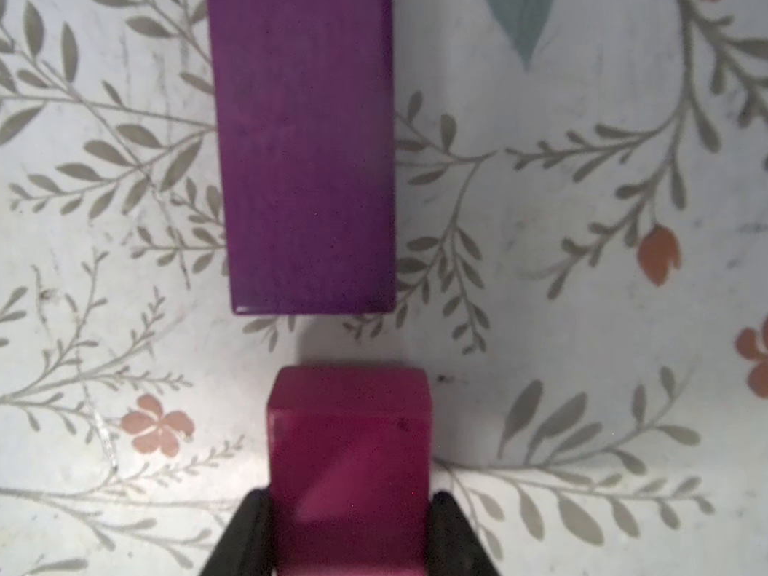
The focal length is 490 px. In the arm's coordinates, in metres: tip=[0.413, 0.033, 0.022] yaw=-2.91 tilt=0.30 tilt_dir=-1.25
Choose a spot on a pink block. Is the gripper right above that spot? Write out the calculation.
Pink block: at (347, 454)
Spot straight below the gripper: (358, 520)
Gap right in the picture ~ -0.002 m
Gap up in the picture ~ 0.017 m
Picture right, in the arm's axes = (cos(yaw), sin(yaw)) = (cos(-2.91), sin(-2.91)) = (-0.973, -0.230)
Picture up, in the arm's axes = (-sin(yaw), cos(yaw)) = (0.230, -0.973)
Move = gap right * picture right + gap up * picture up = -0.002 * (-0.973, -0.230) + 0.017 * (0.230, -0.973) = (0.006, -0.016) m
Target = tip + move = (0.413, 0.033) + (0.006, -0.016) = (0.419, 0.017) m
Distance to move = sqrt(0.006**2 + (-0.016)**2) = 0.017 m
Lined up (within 0.02 m)? 0.017 < 0.02, so yes
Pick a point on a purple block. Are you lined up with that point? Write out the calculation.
Purple block: at (306, 115)
Spot straight below the gripper: (358, 520)
Gap right in the picture ~ -0.009 m
Gap up in the picture ~ 0.071 m
Picture right, in the arm's axes = (cos(yaw), sin(yaw)) = (cos(-2.91), sin(-2.91)) = (-0.973, -0.230)
Picture up, in the arm's axes = (-sin(yaw), cos(yaw)) = (0.230, -0.973)
Move = gap right * picture right + gap up * picture up = -0.009 * (-0.973, -0.230) + 0.071 * (0.230, -0.973) = (0.025, -0.067) m
Target = tip + move = (0.413, 0.033) + (0.025, -0.067) = (0.438, -0.034) m
Distance to move = sqrt(0.025**2 + (-0.067)**2) = 0.072 m
Lined up (within 0.02 m)? 0.072 >= 0.02, so no
